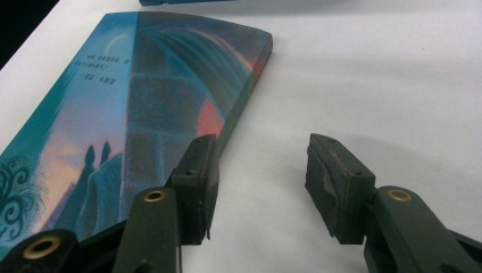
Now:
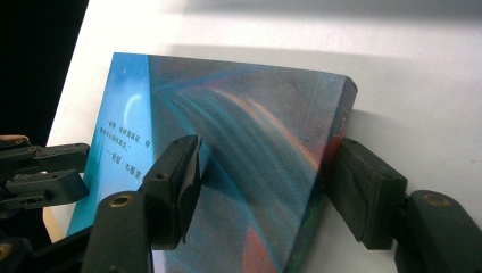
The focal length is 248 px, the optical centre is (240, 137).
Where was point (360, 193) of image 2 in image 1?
on the gripper
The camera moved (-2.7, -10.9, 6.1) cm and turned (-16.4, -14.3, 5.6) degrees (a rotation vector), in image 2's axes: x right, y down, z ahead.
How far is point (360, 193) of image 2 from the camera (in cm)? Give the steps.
Match in image 1: it moves with the camera, so can't triangulate
Depth: about 6.8 cm
